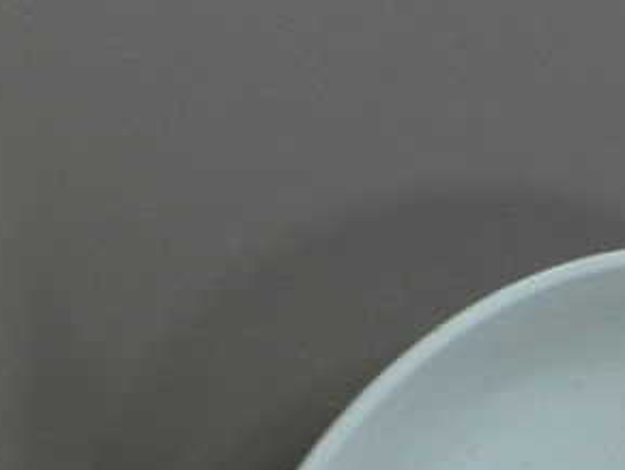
Prompt: So how far is the surface at 495,307 from the surface at 385,312? I need it in centimeters. Number only.
Response: 2.5

Prompt: What's the range from the camera to the surface at 495,307? I need it in centimeters. Number only.
Response: 19.1

Prompt: Which object has the greater depth, the surface at 28,391 or the surface at 385,312?
Response: surface at 385,312

